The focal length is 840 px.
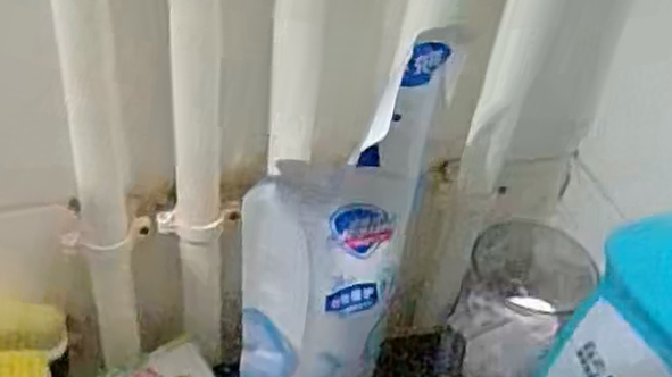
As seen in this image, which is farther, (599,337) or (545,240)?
(545,240)

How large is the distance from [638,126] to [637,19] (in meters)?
0.08

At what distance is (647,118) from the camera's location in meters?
0.57

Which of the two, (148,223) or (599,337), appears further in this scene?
(148,223)

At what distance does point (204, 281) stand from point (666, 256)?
26.8 cm

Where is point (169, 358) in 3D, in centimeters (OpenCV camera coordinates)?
(-10.2, 10.5, 51.7)

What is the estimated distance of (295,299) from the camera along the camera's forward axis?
46.3 centimetres

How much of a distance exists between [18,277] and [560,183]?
36.4cm

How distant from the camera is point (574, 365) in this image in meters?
0.47

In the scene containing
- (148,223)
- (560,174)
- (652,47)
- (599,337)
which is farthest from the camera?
(560,174)

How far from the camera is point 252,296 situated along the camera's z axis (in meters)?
0.47

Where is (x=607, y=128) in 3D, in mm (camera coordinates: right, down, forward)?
(182, -40, 579)

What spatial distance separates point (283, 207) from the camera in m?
0.42

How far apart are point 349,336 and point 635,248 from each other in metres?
0.16

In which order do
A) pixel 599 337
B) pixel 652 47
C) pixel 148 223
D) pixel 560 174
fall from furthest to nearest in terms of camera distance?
pixel 560 174 > pixel 652 47 > pixel 148 223 > pixel 599 337

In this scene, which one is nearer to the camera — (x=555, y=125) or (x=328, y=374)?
(x=328, y=374)

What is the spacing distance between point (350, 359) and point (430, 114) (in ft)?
0.51

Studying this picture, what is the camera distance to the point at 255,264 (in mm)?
450

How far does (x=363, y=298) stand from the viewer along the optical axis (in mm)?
475

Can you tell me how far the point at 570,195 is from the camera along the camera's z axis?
597mm

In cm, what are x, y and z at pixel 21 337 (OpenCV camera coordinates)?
(-19.8, 9.4, 52.2)

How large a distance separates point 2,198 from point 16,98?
7.1 cm

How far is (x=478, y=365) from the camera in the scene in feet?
1.75
